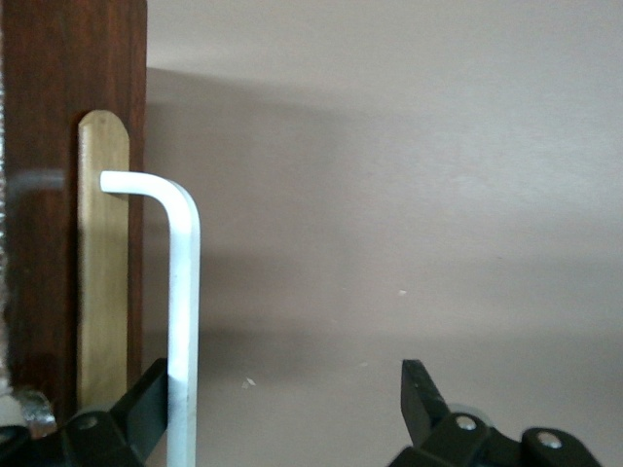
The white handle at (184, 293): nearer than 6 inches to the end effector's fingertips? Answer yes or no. yes
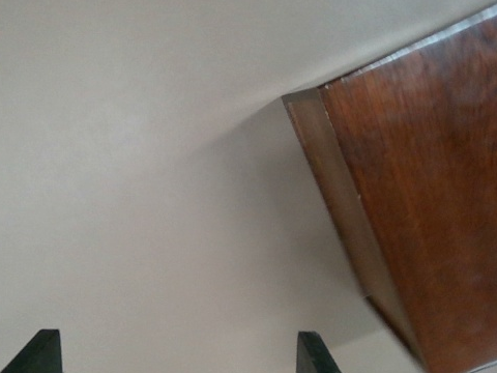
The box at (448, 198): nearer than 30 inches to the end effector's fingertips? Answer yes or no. yes
